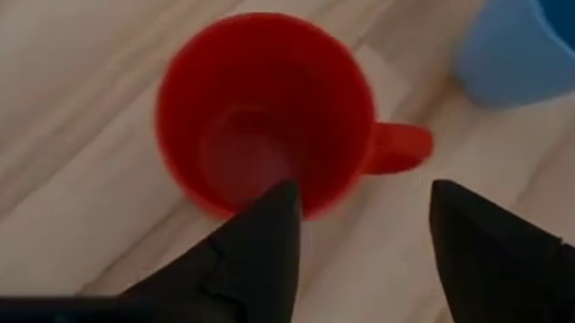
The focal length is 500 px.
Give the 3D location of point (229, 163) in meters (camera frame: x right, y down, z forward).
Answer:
(-0.030, 0.001, 0.273)

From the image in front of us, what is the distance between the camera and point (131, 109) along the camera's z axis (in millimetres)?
275

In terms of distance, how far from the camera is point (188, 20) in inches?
11.36

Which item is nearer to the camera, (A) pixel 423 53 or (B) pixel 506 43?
(B) pixel 506 43

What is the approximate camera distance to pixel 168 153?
0.622 feet

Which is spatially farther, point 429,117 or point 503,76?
point 429,117

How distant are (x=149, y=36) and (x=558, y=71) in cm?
21.6

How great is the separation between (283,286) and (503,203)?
0.243 m

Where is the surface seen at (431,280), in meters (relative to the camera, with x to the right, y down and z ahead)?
(0.081, 0.066, 0.278)

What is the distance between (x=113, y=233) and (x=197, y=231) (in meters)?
0.042

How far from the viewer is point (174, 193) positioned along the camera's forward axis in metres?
0.270

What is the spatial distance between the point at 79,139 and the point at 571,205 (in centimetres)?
28.8

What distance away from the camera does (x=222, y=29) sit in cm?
19.6

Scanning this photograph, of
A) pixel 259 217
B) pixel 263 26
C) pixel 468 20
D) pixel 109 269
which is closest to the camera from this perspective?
pixel 259 217

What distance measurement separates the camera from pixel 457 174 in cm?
29.2

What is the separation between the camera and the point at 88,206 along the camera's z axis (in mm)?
264

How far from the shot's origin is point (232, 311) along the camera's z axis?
5.8 centimetres

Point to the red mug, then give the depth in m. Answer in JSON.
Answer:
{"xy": [263, 117], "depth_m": 0.278}

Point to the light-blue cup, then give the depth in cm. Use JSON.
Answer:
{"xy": [571, 9], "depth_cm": 26.1}
